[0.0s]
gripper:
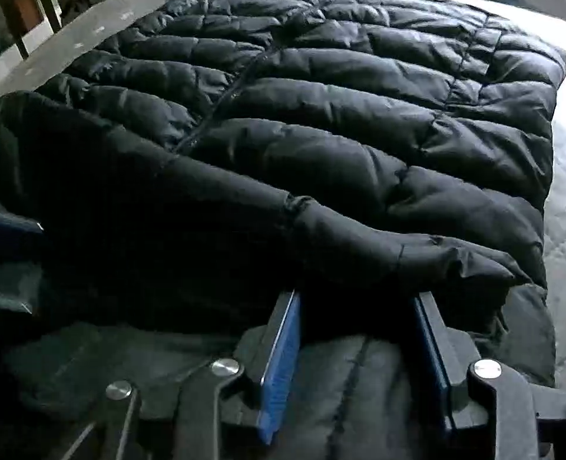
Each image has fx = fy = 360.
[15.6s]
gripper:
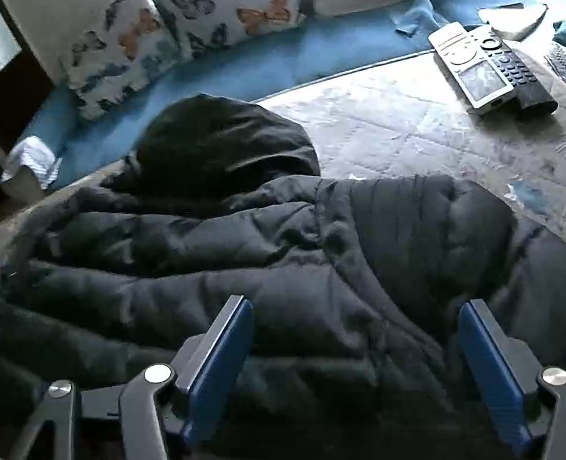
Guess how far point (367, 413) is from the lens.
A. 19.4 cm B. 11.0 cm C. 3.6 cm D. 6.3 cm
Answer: B
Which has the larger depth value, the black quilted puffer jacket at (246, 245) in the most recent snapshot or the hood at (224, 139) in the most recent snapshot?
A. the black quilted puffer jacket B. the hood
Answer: B
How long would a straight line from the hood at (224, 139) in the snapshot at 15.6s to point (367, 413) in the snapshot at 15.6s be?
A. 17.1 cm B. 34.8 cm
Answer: A
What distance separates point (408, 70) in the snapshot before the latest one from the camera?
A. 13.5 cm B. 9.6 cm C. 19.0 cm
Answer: C
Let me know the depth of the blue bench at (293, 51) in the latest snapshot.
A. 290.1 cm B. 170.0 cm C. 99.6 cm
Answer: C
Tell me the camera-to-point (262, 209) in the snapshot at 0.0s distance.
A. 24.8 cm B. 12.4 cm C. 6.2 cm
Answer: B
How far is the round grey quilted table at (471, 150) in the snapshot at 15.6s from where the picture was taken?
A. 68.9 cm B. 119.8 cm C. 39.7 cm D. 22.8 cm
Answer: D
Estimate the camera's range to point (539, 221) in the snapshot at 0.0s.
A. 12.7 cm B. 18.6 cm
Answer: A
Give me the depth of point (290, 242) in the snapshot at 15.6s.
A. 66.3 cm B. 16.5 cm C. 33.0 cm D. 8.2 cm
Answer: B
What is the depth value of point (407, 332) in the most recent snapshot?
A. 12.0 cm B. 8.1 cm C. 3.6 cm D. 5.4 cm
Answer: A
